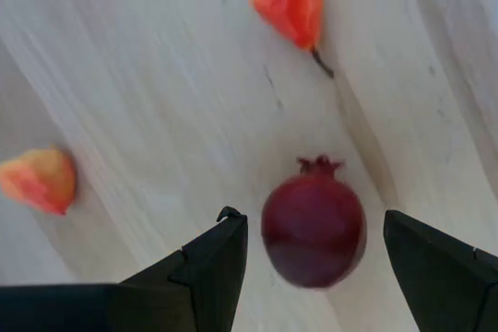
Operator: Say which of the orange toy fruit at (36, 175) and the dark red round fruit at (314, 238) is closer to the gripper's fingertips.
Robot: the dark red round fruit
